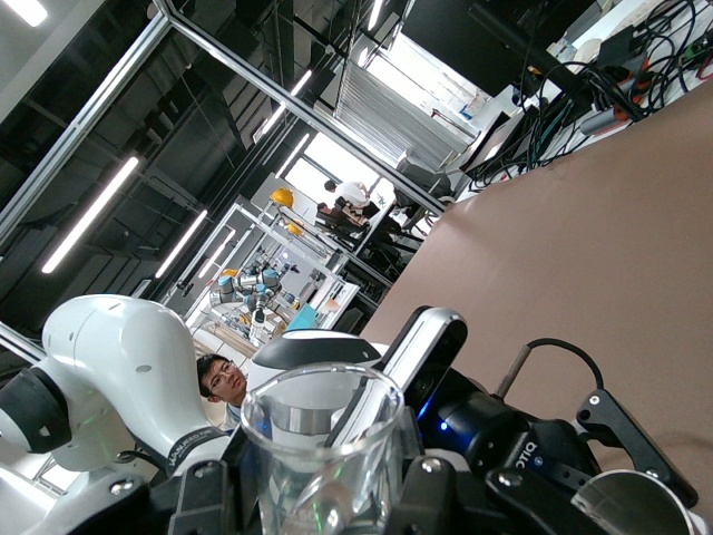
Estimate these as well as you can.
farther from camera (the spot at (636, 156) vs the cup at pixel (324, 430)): The spot at (636, 156)
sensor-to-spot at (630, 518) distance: 17.0 centimeters
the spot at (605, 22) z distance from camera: 125.2 centimeters
